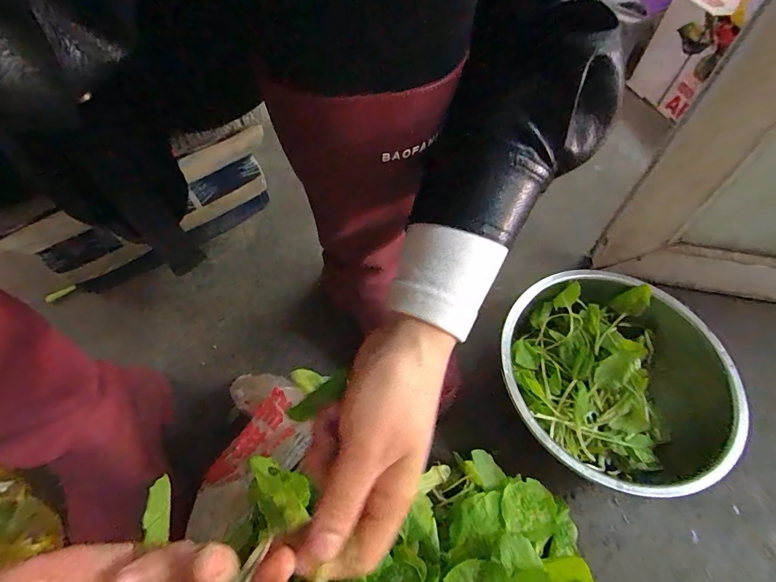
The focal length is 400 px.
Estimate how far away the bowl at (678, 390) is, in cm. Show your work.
Endpoints: (504, 384), (743, 384)
Physical size ≈ 28.8 cm
Size in pixels = 743 − 504 = 239 px
Depth = focal length × physical size / size in pixels = 400 × 28.8 / 239 = 48.2 cm
